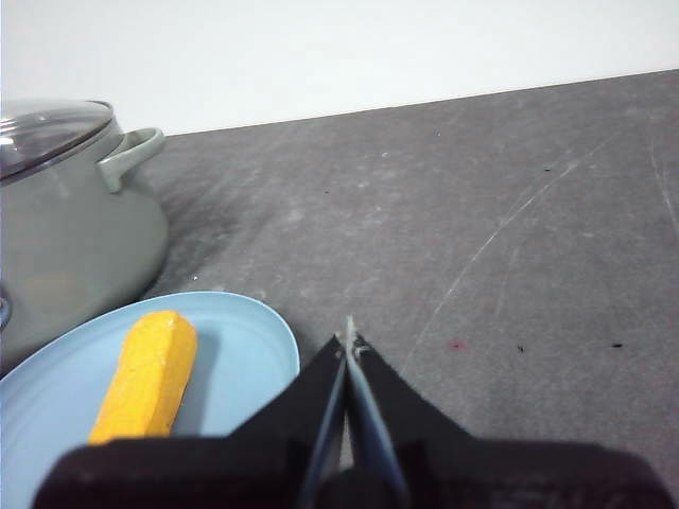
1. Compute the depth of the point at 129,299 in camera coordinates.
Maybe 379 mm.
2. Compared with the point at 505,258, is the point at 593,292 farther from the camera? Yes or no?
no
3. What is the range offset of the point at 425,305 behind the point at 277,448?
The gap is 281 mm.
4. how far between the point at 110,274 and the point at 505,258
It's about 296 mm.
5. The point at 605,193 and the point at 593,292: distance?
Around 143 mm, point to point.
6. Find the real distance, not the image one, between the point at 277,448 and the point at 425,305.
288 mm
7. Which is the more distant of the point at 110,274 and the point at 605,193?
The point at 605,193 is deeper.
